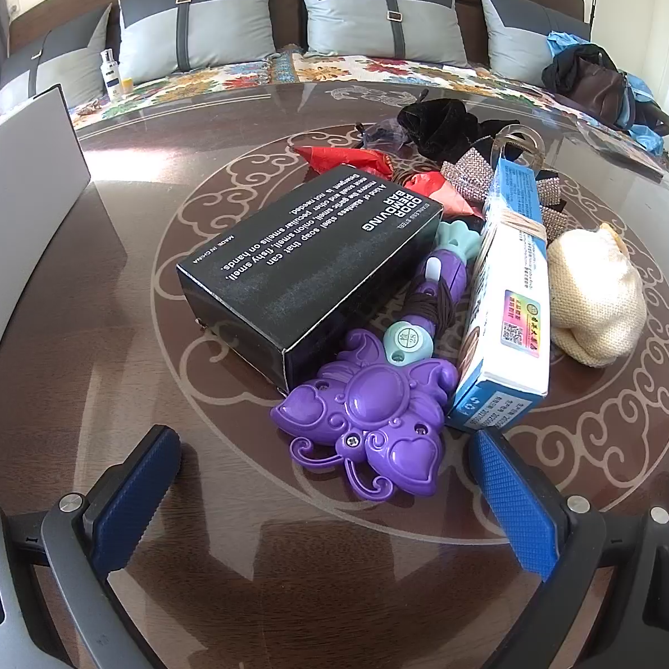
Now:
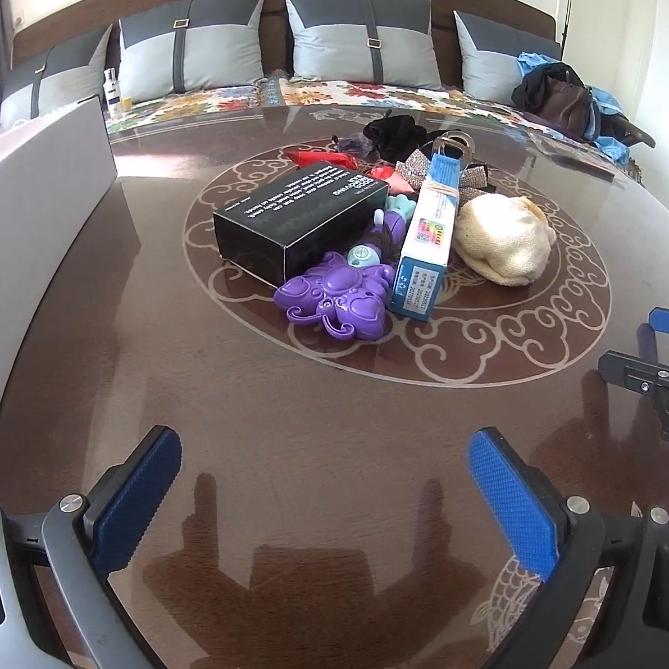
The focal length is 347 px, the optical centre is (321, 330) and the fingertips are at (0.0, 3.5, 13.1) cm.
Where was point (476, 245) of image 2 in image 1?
[564, 312]
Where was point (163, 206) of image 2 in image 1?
[137, 222]
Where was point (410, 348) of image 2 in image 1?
[467, 487]
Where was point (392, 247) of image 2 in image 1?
[451, 318]
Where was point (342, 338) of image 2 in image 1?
[376, 498]
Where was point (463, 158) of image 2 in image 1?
[531, 163]
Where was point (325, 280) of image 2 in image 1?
[351, 394]
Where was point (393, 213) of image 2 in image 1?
[448, 253]
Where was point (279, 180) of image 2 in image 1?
[283, 192]
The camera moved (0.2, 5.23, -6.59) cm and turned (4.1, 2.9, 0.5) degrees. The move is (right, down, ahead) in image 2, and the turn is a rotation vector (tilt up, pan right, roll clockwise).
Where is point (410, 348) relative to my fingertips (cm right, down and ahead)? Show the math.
Match in image 1: (467, 487)
Lens distortion: too large to triangulate
Estimated depth ≈ 16.8 cm
Right of the camera = (x - centre x) * depth / focal length = (410 - 321) * 16.8 / 347 = 4.3 cm
Down from the camera = (y - centre y) * depth / focal length = (348 - 330) * 16.8 / 347 = 0.9 cm
From the fingertips = (right, down, depth) - fingertips = (4.3, 0.9, 16.8) - (0.0, 3.5, 13.1) = (4.3, -2.6, 3.7) cm
Would the fingertips close on that exact spot? no
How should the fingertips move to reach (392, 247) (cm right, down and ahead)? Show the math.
Match in image 1: (451, 318)
Lens distortion: small
Without the rotation = (451, 318) rotated by (-4.1, -2.9, -0.5) degrees = (431, 342)
Parallax in y = 342 - 247 = 95 px
Pixels from centre = 342 - 330 = 12 px
Depth = (focal length * move down - pixels from centre * move ahead) / parallax = (347 * 5.23 - 12 * (-6.59)) / 95 = (1814.81 - (-79.08)) / 95 = 1893.89 / 95 = 19.9 cm
Right of the camera ≈ 4.2 cm
Down from the camera ≈ -4.9 cm
From the fingertips = (right, down, depth) - fingertips = (4.2, -4.9, 19.9) - (0.0, 3.5, 13.1) = (4.2, -8.4, 6.8) cm
Would the fingertips close on that exact spot? no
